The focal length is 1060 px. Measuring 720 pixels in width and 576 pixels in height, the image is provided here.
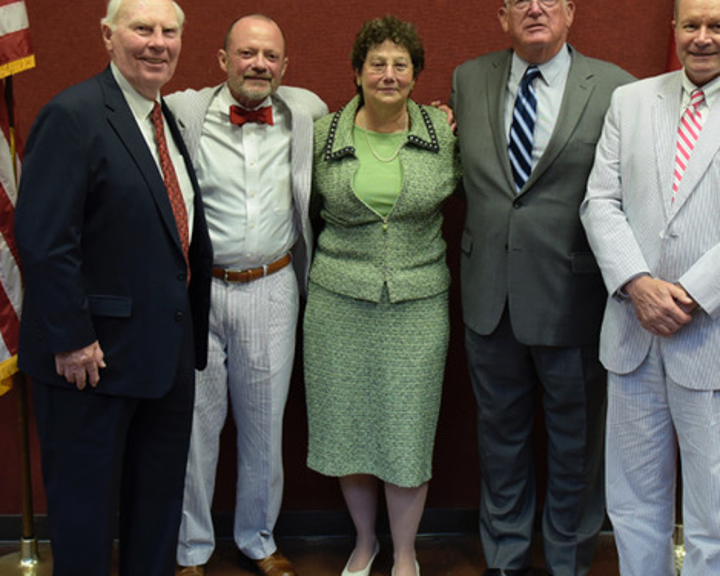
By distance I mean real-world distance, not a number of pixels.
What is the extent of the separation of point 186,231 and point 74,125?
1.52ft

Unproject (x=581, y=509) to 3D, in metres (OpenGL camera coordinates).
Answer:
(0.76, -0.76, -3.58)

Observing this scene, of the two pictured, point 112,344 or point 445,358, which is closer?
point 112,344

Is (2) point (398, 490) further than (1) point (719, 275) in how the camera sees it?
Yes

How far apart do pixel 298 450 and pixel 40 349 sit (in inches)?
52.8

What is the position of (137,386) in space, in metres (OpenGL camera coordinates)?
(-0.65, -0.29, -3.10)

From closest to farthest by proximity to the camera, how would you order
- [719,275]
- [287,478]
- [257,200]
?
[719,275], [257,200], [287,478]

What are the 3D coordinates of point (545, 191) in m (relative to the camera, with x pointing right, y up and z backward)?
(0.58, 0.30, -3.30)

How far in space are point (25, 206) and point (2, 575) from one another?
1.52m

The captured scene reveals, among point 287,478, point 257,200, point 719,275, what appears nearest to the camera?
point 719,275

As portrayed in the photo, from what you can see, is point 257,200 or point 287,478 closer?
point 257,200

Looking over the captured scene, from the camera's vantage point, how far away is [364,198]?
3.38m

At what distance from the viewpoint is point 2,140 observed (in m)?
3.52

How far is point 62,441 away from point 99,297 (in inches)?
18.0

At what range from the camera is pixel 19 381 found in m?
3.66

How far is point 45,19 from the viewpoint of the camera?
148 inches

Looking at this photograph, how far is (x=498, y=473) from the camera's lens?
360 centimetres

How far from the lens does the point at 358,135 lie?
346 cm

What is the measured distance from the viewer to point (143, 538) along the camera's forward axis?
3368 millimetres

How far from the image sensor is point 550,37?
326cm

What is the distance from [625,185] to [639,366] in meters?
0.54

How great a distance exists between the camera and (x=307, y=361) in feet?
11.8

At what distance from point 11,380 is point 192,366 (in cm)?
75
